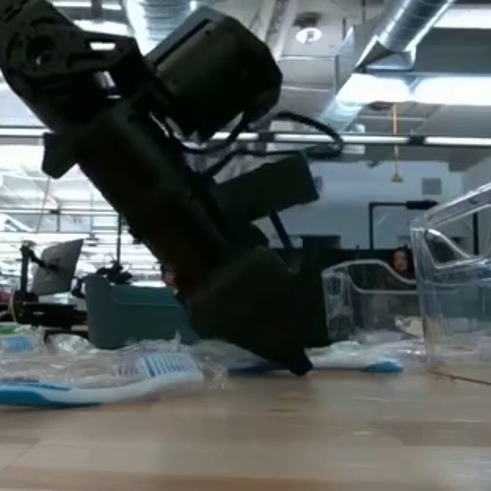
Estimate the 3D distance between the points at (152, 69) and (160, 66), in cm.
0.5
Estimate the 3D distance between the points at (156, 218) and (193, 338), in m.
0.087
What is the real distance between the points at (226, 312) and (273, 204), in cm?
9.2
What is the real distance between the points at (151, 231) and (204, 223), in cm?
3.3
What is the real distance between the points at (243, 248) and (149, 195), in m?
0.083
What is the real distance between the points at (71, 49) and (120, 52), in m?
0.030
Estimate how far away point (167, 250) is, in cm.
31.8
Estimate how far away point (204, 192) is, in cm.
31.6
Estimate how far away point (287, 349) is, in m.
0.326
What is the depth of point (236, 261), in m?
0.248
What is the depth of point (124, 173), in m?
0.306
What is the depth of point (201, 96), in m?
0.304
